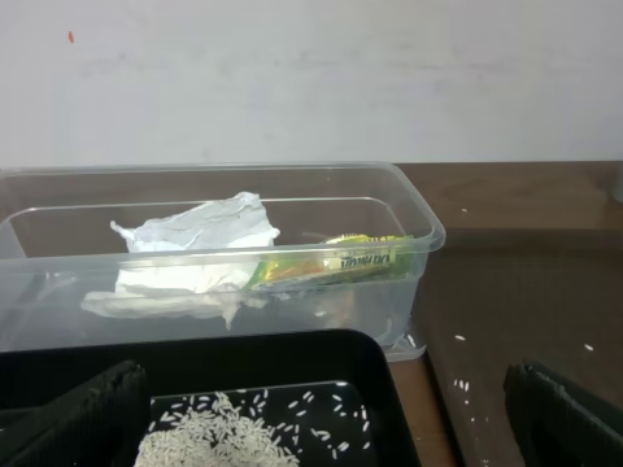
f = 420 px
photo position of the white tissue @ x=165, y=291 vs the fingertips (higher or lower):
higher
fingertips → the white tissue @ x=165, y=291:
20.5 cm
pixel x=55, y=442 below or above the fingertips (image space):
below
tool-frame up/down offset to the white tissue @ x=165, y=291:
down: 8.1 cm
